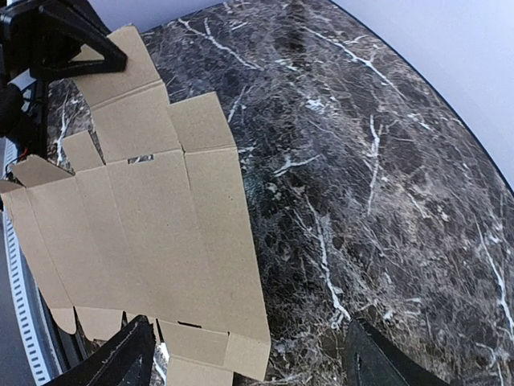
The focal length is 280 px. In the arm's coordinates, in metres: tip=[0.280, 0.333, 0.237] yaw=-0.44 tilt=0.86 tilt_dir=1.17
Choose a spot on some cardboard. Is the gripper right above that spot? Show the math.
Cardboard: at (148, 236)
Where the gripper would land: (258, 319)
Gap right in the image ~ -0.099 m
Gap up in the image ~ 0.070 m
Image right, in the arm's axes = (cos(yaw), sin(yaw)) = (cos(-0.44), sin(-0.44)) = (0.905, -0.426)
Image up, in the arm's axes = (-sin(yaw), cos(yaw)) = (0.426, 0.905)
Move = gap right * image right + gap up * image up = -0.099 * (0.905, -0.426) + 0.070 * (0.426, 0.905) = (-0.060, 0.106) m
New position = tip + move = (0.280, 0.333) + (-0.060, 0.106) = (0.220, 0.439) m
Distance to move = sqrt((-0.060)**2 + 0.106**2) = 0.122 m
Lined up (within 0.02 m)? 0.122 >= 0.02, so no
